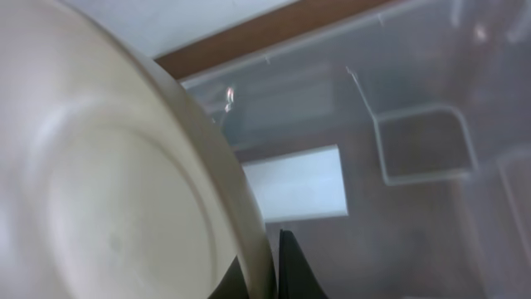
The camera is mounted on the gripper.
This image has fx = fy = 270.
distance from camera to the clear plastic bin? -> The camera is 10.1 inches from the clear plastic bin.
